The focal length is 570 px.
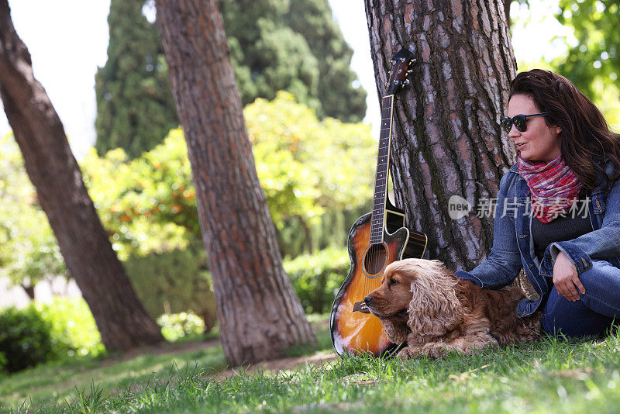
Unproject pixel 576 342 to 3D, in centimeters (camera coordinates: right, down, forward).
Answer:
(130, 66, 279)

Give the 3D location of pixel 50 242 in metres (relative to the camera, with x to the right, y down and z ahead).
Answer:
(-7.99, 1.09, 17.56)

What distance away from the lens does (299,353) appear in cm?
587

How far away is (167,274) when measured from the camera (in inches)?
622

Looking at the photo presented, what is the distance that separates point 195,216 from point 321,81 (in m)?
15.0

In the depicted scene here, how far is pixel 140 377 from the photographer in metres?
5.65

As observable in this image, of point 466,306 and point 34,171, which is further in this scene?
point 34,171

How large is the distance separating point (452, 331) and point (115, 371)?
5.62 metres

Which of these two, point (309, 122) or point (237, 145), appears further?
point (309, 122)

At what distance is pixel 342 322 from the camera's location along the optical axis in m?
3.44

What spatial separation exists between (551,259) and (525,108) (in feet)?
2.60

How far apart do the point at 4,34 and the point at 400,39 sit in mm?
7709

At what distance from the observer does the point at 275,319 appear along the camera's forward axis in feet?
19.5

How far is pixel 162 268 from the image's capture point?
15773 millimetres

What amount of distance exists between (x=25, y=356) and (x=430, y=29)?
1073cm

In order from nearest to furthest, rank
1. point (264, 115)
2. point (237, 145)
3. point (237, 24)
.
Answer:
1. point (237, 145)
2. point (264, 115)
3. point (237, 24)

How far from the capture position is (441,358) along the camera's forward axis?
8.98 feet

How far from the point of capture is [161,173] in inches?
422

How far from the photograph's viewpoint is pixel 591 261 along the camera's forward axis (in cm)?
265

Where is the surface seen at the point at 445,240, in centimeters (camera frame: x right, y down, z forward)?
(83, 21, 350)

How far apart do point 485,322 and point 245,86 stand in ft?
61.6

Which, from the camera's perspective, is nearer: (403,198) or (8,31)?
(403,198)

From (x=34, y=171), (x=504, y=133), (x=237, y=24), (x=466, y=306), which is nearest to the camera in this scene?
(x=466, y=306)
